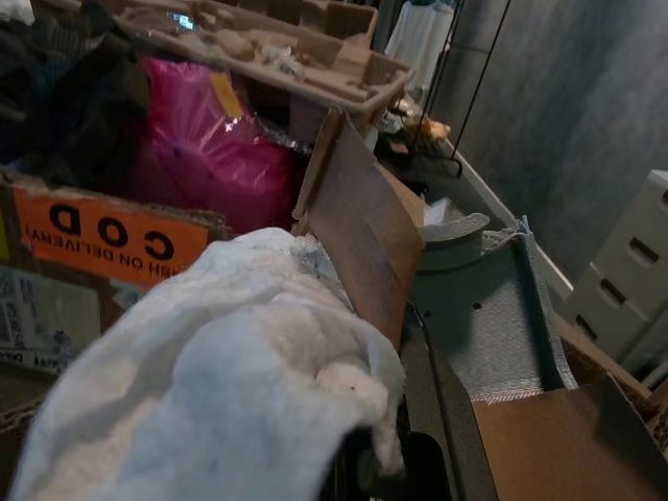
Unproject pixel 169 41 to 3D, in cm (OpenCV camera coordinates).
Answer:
(-13.0, -16.0, 33.5)

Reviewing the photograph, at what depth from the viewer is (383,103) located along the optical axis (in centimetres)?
43.2

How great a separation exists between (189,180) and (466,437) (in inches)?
11.61

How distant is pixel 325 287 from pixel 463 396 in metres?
0.037

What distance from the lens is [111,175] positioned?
30.4 centimetres

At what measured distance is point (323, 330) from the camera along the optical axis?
70 millimetres

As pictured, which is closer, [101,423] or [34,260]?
[101,423]

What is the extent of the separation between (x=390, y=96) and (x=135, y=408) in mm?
431

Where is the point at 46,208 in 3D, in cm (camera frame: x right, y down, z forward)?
(-18.2, -2.2, 26.7)

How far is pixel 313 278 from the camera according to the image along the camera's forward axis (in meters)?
0.099

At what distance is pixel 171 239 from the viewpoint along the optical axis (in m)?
0.267

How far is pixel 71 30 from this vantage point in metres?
0.265

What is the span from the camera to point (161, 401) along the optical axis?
0.065 metres

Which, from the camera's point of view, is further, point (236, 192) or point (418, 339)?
point (236, 192)

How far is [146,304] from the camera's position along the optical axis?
79 millimetres

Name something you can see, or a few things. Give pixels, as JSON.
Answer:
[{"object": "tissue", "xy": [209, 386]}]

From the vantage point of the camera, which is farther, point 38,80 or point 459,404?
point 38,80

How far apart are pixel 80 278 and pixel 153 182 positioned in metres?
0.085
